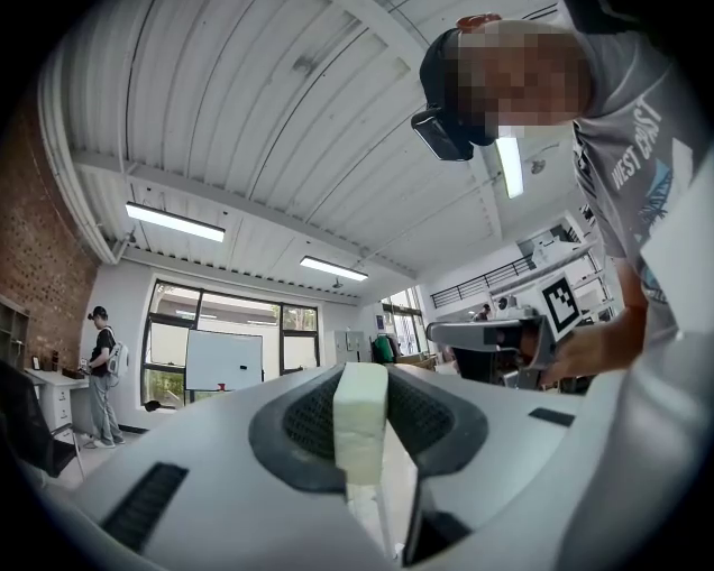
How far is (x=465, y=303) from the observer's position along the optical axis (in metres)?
7.715

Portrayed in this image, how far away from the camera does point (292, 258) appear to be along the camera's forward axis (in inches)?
109.34

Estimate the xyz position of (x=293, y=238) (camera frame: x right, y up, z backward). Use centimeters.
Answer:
(-91.1, 67.7, -230.8)

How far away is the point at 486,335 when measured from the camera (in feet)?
0.539

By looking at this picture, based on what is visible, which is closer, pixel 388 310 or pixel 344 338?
pixel 344 338

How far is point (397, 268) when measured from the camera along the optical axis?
10.966 feet

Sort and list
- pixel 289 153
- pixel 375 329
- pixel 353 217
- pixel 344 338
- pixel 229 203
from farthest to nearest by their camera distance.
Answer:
pixel 375 329 > pixel 344 338 > pixel 353 217 > pixel 229 203 > pixel 289 153

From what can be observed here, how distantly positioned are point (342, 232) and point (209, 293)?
2896mm

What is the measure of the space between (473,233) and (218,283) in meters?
4.792

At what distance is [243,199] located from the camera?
1517mm

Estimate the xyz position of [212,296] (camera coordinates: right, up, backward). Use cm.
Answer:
(-286.7, -22.6, -279.3)

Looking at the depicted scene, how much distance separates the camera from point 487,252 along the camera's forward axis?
2.744 m

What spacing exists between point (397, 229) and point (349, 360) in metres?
2.906

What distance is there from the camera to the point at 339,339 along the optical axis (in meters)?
3.650

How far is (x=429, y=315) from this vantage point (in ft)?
26.923

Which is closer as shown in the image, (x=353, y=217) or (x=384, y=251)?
(x=353, y=217)

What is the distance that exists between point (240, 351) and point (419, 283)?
383.8 cm
